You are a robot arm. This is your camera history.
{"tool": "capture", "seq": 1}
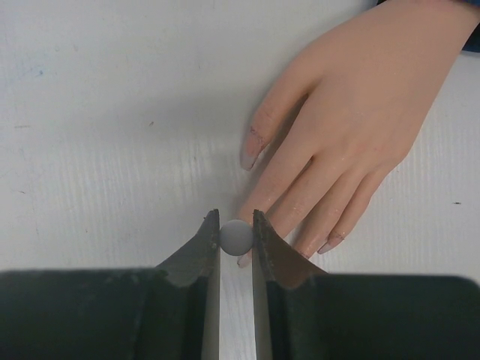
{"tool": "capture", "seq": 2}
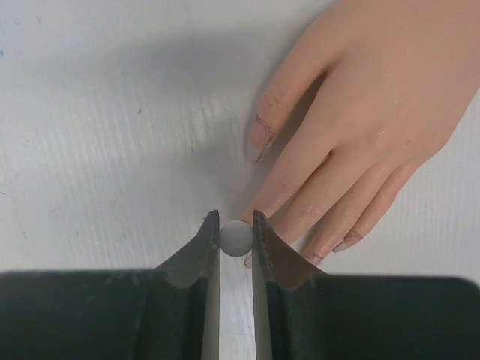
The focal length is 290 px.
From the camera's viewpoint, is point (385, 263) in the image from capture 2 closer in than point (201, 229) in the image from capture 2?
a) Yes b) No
b)
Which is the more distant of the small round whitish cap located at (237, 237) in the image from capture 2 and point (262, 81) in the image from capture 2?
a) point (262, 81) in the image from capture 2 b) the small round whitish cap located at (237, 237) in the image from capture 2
a)
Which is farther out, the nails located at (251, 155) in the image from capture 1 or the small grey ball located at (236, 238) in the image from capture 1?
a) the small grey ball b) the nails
b)
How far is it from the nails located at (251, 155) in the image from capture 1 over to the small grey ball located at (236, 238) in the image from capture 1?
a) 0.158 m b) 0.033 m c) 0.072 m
c)
